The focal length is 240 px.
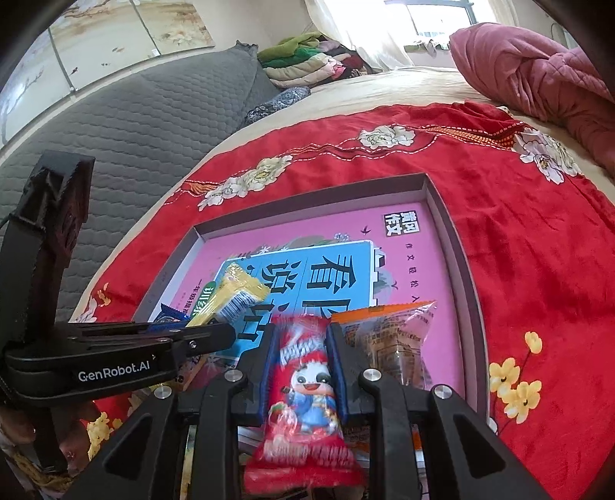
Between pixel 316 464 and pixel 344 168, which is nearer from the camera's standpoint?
pixel 316 464

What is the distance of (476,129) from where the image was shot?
239mm

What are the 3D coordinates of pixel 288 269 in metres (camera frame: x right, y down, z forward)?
(-0.015, 0.000, 0.211)

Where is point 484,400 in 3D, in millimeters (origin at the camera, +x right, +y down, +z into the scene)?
(77, 56, 67)

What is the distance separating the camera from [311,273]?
19.8 centimetres

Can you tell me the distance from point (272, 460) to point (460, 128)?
1.410 ft

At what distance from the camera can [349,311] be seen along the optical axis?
0.496ft

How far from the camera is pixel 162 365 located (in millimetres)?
80

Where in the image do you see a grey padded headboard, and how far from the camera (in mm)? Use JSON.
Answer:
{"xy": [134, 127], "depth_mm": 578}

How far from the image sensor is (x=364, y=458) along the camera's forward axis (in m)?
0.085

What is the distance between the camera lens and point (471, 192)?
0.180m

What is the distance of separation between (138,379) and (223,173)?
526mm

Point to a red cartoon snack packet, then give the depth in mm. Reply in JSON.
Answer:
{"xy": [307, 389], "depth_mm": 87}

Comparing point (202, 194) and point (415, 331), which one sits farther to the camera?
point (202, 194)

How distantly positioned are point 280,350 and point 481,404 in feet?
0.325

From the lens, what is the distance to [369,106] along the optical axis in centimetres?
51.1

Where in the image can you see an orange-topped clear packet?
[399,339]

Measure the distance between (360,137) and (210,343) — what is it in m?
0.367

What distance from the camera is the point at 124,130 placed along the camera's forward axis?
0.545 metres

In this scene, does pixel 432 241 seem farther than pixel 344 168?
No
